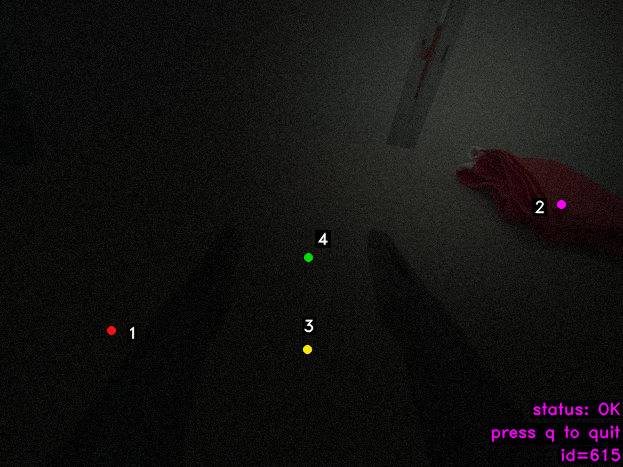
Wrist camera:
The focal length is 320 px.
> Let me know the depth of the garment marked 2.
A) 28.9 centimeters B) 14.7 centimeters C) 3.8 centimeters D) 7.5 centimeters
A
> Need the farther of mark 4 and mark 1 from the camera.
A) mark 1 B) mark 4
B
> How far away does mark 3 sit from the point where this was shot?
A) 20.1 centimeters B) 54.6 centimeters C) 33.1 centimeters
A
